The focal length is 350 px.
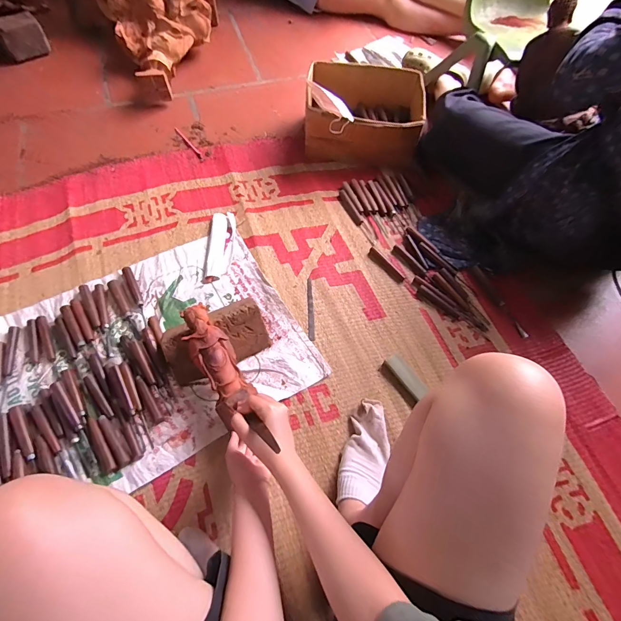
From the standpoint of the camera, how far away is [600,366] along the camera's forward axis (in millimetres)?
885

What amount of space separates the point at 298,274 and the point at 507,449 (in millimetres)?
616

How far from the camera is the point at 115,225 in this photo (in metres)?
0.91

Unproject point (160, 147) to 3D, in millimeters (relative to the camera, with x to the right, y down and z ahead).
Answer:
(-455, -497, 1059)

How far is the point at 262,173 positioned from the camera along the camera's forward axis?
1.02 metres

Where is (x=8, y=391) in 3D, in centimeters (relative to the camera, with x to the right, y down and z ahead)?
(-60.4, 16.2, 69.6)

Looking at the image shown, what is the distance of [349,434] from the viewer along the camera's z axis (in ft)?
2.31

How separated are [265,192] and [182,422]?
2.112ft

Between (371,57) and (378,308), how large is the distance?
1.06 m

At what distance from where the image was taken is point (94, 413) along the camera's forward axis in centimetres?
68.2

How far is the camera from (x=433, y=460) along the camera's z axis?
38.9 centimetres

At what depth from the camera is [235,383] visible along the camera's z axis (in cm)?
65.0

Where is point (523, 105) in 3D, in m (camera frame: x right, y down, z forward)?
(0.558, -0.537, 0.913)

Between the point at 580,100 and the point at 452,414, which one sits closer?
the point at 452,414

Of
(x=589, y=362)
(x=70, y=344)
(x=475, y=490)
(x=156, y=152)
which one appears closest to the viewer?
(x=475, y=490)

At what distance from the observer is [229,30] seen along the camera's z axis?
136.0 centimetres

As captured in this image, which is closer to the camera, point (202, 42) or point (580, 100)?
point (580, 100)

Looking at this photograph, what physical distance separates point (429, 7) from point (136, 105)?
120.6 cm

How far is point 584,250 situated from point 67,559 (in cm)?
99.5

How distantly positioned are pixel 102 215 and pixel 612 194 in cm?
116.7

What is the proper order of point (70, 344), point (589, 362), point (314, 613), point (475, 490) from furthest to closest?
point (589, 362) → point (70, 344) → point (314, 613) → point (475, 490)

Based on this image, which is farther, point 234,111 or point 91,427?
point 234,111

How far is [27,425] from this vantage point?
65.6cm
